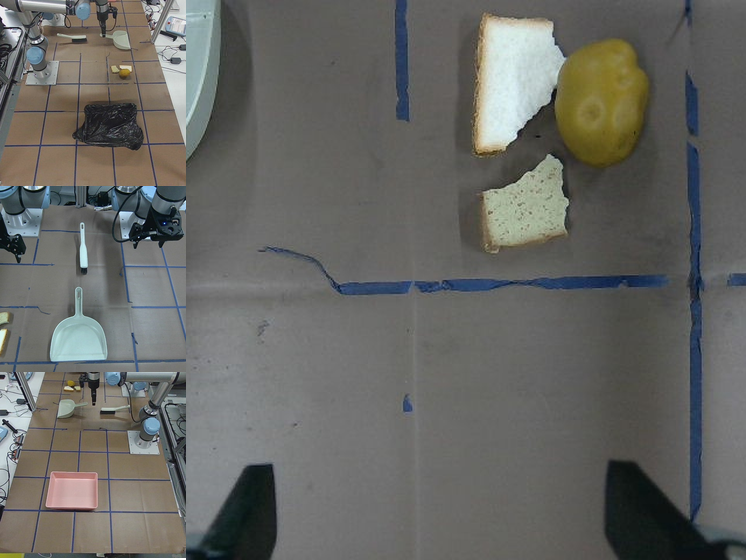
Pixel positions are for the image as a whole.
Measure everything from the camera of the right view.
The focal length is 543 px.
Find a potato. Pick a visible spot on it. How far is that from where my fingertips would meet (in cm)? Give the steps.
Where the fingertips would meet: at (438, 475), depth: about 16.0 cm
Potato: at (601, 102), depth: about 38.9 cm
Ahead = object depth - fingertip depth = 38.9 - 16.0 = 22.9 cm
Right of the fingertips: about 13.4 cm
Down from the fingertips: about -18.4 cm
Total distance = sqrt(ahead^2 + right^2 + down^2) = sqrt(22.9^2 + 13.4^2 + (-18.4)^2) = 32.3 cm
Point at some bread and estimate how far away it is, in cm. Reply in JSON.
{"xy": [514, 83], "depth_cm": 42.2}
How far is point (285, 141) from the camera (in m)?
0.436
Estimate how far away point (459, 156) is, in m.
0.440
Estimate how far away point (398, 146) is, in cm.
43.9
